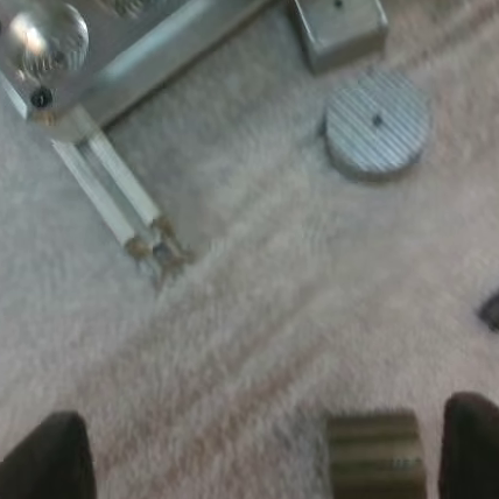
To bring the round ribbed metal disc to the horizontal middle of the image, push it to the left.
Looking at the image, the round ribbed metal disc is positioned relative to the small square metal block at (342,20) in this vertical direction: down.
